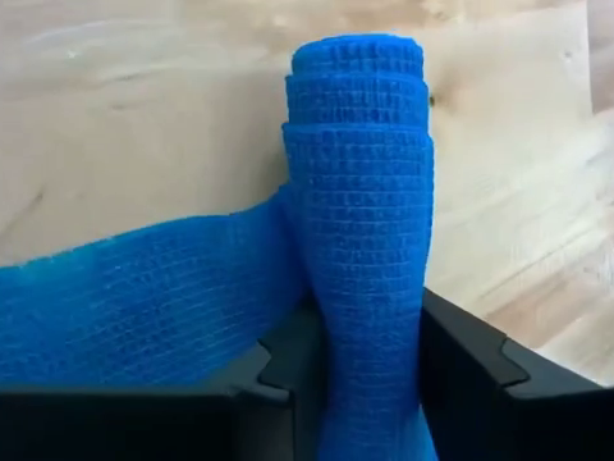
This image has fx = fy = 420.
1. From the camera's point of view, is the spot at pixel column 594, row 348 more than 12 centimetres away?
Yep.
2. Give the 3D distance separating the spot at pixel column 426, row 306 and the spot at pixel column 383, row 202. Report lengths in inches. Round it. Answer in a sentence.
The real-world distance between the spot at pixel column 426, row 306 and the spot at pixel column 383, row 202 is approximately 1 inch.
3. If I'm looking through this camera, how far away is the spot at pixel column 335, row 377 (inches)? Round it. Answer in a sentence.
Relative to the camera, the spot at pixel column 335, row 377 sits at a depth of 3 inches.
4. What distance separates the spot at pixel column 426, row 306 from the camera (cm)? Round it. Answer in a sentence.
The spot at pixel column 426, row 306 appears at a camera distance of 9 centimetres.
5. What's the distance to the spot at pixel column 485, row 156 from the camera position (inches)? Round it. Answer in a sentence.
The spot at pixel column 485, row 156 sits 5 inches from the camera.
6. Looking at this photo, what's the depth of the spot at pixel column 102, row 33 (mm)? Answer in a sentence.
Seen from the camera, the spot at pixel column 102, row 33 lies at a depth of 84 millimetres.
